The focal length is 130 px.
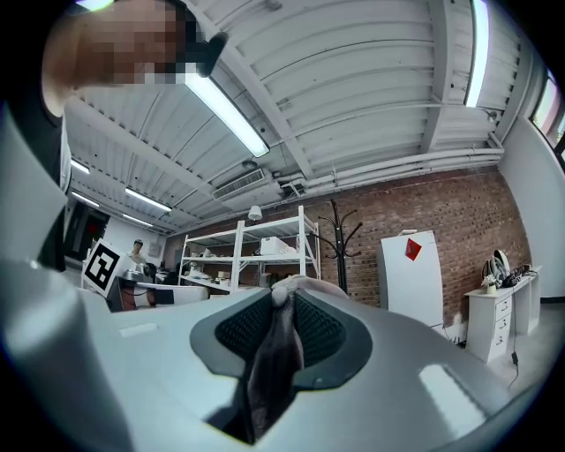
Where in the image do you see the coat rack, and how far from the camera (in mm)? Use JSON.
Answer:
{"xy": [339, 237], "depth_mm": 843}

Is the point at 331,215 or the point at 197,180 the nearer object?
the point at 331,215

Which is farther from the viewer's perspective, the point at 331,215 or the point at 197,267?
the point at 197,267

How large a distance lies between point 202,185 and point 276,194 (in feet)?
4.990

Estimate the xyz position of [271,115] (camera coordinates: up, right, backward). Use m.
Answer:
(1.099, -0.124, -1.123)

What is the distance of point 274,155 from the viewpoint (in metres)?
1.878

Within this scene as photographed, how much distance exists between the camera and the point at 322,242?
190.8cm

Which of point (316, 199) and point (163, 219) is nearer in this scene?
point (316, 199)

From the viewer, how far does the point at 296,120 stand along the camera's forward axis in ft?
4.413

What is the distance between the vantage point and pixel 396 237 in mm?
971

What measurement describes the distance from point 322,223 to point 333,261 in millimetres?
594

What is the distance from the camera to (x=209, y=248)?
318.2 cm

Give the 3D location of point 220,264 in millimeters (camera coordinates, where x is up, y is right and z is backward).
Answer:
(-922, -1451, -2811)

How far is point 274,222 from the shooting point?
1.634 meters

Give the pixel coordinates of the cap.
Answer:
(273, 362)

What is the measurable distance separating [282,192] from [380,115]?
1836 millimetres

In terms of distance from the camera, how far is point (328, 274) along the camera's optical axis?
170.5 cm

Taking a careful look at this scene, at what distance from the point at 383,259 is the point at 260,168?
187.7cm

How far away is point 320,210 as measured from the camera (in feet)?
6.897
